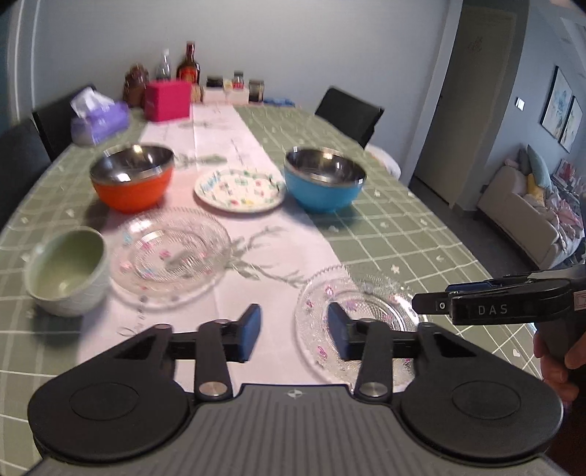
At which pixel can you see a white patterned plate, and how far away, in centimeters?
(239, 190), 42.7 centimeters

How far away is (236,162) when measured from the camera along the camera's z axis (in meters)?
0.522

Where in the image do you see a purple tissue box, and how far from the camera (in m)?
[98,118], 0.500 m

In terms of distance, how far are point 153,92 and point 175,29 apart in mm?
445

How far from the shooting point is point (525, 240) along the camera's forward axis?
1.781 metres

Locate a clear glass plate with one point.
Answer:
[369, 292]

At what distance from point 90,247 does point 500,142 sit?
9.213ft

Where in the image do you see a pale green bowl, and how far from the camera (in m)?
(66, 269), 0.220 m

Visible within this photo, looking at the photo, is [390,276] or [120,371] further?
[390,276]

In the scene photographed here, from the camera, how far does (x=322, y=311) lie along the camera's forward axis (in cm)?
27.1

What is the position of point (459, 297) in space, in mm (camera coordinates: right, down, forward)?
(112, 36, 158)

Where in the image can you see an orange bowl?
(131,178)

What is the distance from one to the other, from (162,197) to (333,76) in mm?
1114

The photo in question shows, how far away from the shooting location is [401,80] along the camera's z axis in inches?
48.01

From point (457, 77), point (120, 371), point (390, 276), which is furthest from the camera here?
point (457, 77)

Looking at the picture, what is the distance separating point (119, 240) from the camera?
295mm

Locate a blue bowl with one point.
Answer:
(324, 179)

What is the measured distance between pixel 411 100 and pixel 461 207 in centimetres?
146.7

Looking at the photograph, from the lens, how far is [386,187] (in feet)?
1.826

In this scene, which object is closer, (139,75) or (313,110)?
(139,75)

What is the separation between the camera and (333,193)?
14.64 inches

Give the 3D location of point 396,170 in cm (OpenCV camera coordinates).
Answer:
(48.2, -35.1, 118.6)

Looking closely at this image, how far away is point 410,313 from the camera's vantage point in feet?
0.934
